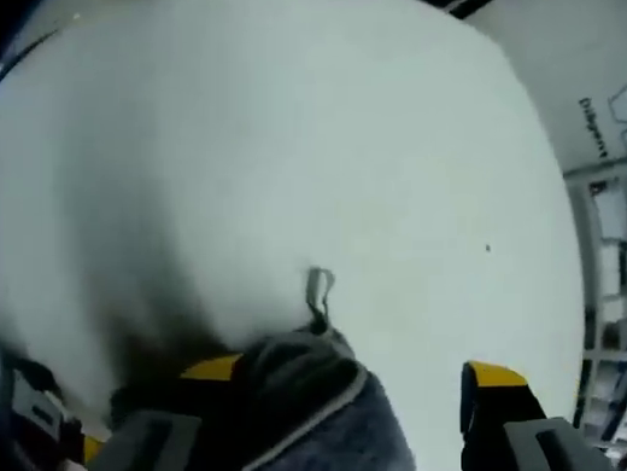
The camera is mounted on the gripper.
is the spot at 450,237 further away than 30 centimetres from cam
No
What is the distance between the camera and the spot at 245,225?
Approx. 17.1 centimetres
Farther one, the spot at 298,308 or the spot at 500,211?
The spot at 500,211
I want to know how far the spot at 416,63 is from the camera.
Approx. 26.9 centimetres
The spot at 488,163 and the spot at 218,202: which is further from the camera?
The spot at 488,163
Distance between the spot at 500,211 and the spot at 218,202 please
Approx. 34.4 centimetres
